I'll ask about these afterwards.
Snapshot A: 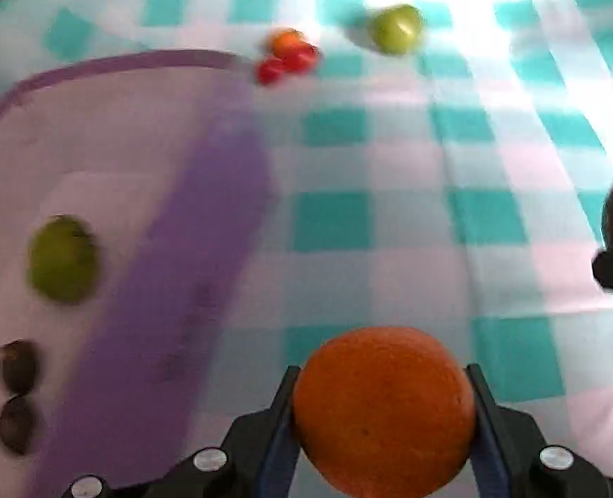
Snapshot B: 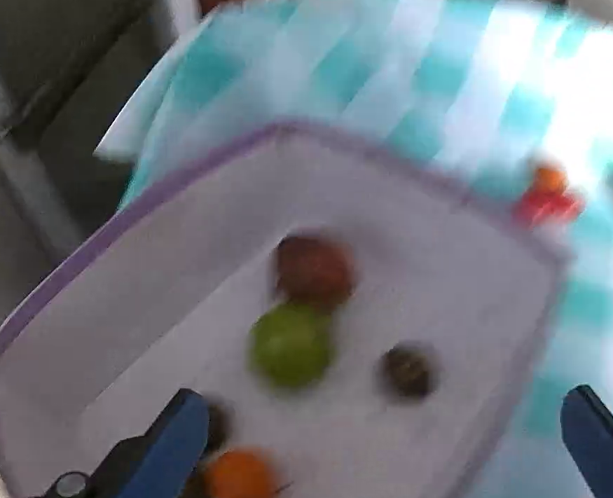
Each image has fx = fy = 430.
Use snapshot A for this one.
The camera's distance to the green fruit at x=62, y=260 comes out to 26 centimeters.
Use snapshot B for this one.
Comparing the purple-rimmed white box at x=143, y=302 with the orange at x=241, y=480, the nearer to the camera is the orange.
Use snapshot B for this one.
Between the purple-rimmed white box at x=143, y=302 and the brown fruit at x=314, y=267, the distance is 14 centimeters.
